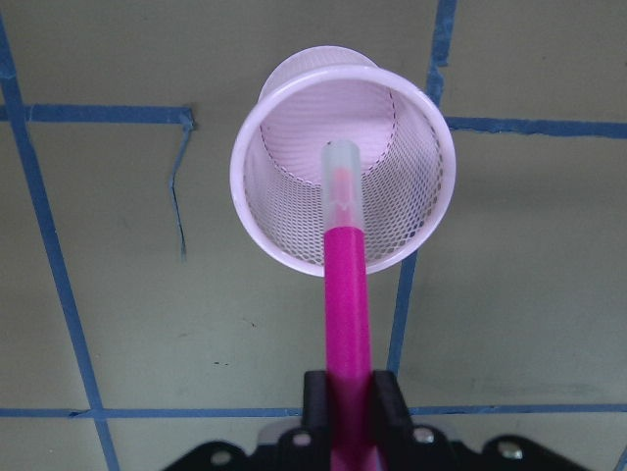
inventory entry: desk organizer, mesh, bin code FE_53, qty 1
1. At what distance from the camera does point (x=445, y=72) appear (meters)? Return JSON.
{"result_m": 0.259}
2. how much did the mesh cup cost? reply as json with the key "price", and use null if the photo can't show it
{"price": null}
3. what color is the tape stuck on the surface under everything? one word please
blue
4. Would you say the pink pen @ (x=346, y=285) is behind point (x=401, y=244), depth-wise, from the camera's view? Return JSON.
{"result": false}
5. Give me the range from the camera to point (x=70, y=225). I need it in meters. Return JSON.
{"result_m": 0.294}
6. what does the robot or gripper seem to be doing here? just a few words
putting a marker in a cup
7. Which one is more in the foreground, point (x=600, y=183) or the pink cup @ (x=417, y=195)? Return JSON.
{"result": "pink cup @ (x=417, y=195)"}
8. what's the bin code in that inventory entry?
bin code FE_53
